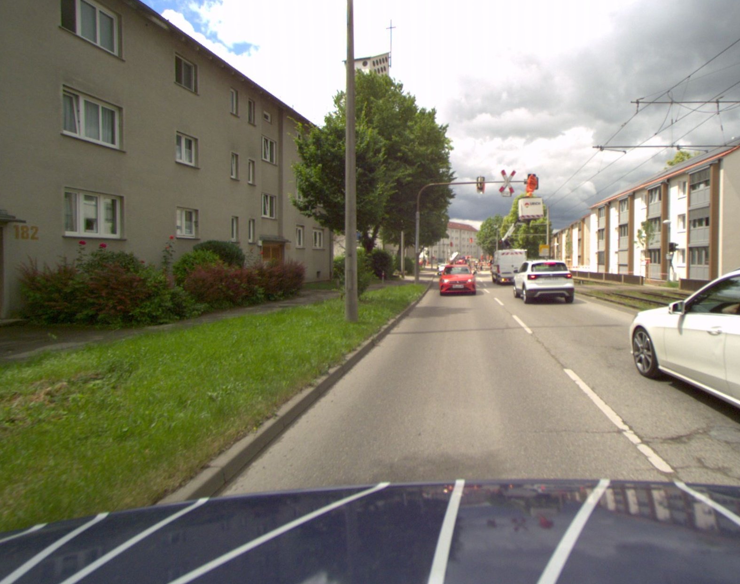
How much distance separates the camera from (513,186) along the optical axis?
21.8 m

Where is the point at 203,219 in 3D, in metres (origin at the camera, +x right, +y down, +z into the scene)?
(-5.80, -2.71, 17.31)

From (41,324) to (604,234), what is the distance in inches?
1962

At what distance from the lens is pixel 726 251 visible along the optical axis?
22.9 meters

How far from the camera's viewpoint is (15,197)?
1158cm

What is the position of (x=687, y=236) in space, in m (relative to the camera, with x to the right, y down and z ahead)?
(23.57, -4.02, 27.33)

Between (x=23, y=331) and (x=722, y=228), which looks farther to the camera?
(x=722, y=228)

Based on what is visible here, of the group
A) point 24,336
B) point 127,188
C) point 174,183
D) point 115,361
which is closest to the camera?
point 115,361

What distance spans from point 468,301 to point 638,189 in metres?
29.1

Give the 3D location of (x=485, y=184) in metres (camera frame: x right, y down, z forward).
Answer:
(6.55, -5.96, 22.69)

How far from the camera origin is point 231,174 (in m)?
19.1

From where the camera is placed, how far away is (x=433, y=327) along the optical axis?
10967 mm

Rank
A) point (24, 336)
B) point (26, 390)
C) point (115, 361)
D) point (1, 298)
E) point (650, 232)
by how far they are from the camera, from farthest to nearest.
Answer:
point (650, 232) → point (1, 298) → point (24, 336) → point (115, 361) → point (26, 390)

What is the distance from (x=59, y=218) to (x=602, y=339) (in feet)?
43.6

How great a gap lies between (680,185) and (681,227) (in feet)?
10.8

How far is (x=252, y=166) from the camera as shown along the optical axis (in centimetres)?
2024

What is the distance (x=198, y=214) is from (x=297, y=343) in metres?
11.0

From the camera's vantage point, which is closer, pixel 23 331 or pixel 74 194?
pixel 23 331

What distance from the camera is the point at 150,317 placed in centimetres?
1130

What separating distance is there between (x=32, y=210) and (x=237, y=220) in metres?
7.83

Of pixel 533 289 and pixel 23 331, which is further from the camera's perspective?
pixel 533 289

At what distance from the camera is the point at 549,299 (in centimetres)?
1634

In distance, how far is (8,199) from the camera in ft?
37.6
